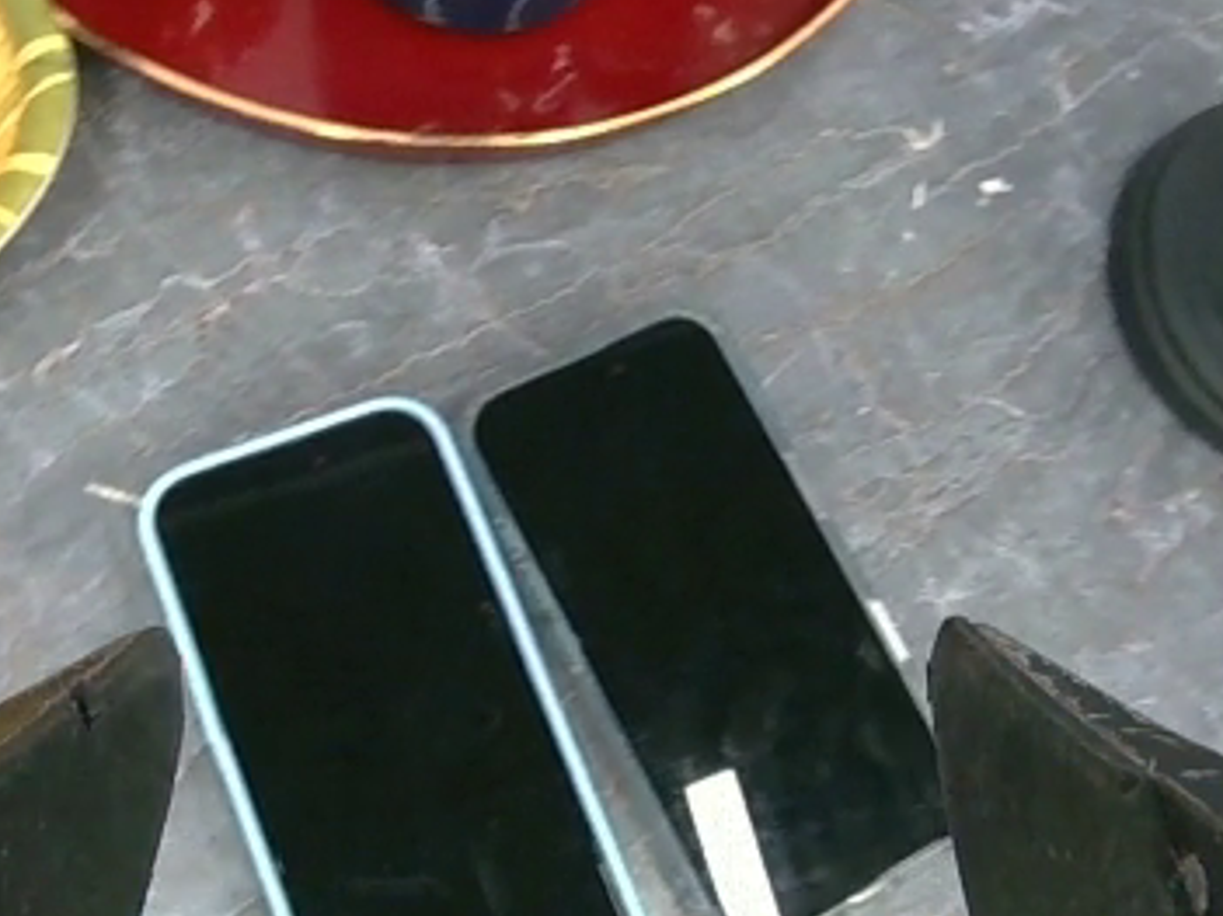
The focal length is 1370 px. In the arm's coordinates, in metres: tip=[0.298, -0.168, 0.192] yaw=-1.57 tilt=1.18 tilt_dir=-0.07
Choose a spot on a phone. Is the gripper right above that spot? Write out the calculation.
Phone: pixel (423, 820)
Where the gripper would land: (441, 793)
Offset right in the picture ≈ -0.004 m
Offset up in the picture ≈ -0.006 m
Picture right, in the arm's axes = (cos(yaw), sin(yaw)) = (cos(-1.57), sin(-1.57)) = (0.001, -1.000)
Picture up, in the arm's axes = (-sin(yaw), cos(yaw)) = (1.000, 0.001)
Move = offset right * picture right + offset up * picture up = -0.004 * (0.001, -1.000) + (-0.006) * (1.000, 0.001) = (-0.006, 0.004) m
New position = tip + move = (0.298, -0.168) + (-0.006, 0.004) = (0.292, -0.164) m
Length of the move = sqrt((-0.006)^2 + 0.004^2) = 0.007 m
Lined up (within 0.02 m)? 0.007 < 0.02, so yes
